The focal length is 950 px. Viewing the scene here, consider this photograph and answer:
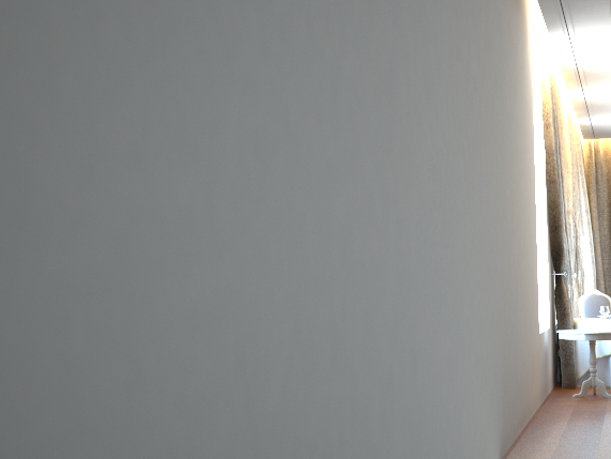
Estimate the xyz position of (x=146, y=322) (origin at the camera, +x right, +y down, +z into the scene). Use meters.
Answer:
(-0.34, 0.20, 2.06)

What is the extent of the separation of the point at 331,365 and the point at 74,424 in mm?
1545

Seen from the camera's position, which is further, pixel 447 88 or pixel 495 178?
pixel 495 178

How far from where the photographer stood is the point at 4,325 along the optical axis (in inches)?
63.5

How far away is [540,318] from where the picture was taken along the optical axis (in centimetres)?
1168

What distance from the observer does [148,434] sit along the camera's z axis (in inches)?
81.0

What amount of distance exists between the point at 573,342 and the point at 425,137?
7.85 metres

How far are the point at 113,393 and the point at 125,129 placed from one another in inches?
20.9

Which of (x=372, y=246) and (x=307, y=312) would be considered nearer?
(x=307, y=312)

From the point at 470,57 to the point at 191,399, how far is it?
455cm

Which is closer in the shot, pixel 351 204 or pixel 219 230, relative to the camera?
pixel 219 230

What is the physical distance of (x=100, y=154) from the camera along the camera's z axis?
74.6 inches

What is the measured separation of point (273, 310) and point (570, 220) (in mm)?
11887

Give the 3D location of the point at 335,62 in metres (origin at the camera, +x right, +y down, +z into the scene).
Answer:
(0.11, -0.60, 3.38)

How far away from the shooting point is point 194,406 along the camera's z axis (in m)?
2.26

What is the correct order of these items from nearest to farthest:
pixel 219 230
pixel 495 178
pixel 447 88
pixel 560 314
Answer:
pixel 219 230 < pixel 447 88 < pixel 495 178 < pixel 560 314

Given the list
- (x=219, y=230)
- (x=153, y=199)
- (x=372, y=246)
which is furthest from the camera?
(x=372, y=246)

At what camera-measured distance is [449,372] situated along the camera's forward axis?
17.4ft

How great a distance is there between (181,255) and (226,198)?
29 centimetres

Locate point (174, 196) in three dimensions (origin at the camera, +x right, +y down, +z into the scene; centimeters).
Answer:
(-29, -8, 219)

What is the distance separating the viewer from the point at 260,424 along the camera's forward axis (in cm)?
265

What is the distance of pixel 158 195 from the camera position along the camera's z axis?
2.12m

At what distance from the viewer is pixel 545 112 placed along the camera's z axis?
1165cm
